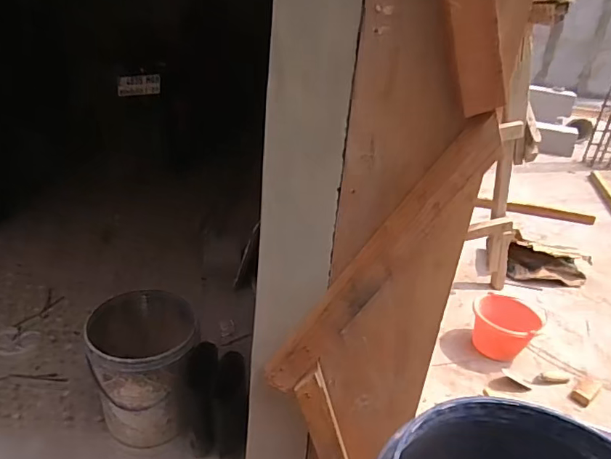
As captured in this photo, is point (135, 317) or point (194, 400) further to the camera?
point (135, 317)

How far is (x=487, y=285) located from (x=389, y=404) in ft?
4.953

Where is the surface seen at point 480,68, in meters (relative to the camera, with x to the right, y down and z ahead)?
(0.220, -0.202, 0.618)

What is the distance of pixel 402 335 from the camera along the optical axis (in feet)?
2.876

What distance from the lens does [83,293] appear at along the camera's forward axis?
2.038m

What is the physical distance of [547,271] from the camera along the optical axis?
7.758 ft

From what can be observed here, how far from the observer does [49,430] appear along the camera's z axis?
58.95 inches

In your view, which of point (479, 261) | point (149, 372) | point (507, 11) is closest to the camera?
point (507, 11)

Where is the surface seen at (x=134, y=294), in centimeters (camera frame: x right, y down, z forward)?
(-53.6, 20.4, 150.4)

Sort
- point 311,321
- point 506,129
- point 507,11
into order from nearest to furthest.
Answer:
1. point 507,11
2. point 311,321
3. point 506,129

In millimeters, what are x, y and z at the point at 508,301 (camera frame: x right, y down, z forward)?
(751, 268, 1797)

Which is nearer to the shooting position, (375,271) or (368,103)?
(368,103)

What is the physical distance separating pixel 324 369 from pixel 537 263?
1.829 meters

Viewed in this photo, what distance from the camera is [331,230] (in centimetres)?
76.5

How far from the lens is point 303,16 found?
0.625 m

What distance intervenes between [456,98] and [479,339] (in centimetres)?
139.7

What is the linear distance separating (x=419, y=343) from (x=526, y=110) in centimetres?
141.9

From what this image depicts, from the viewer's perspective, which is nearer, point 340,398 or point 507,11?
point 507,11

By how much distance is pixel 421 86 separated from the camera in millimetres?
666

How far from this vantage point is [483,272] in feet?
8.204

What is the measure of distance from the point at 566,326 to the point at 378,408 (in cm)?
150.5

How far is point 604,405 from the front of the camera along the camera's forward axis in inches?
64.76

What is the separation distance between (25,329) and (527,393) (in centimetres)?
188.1
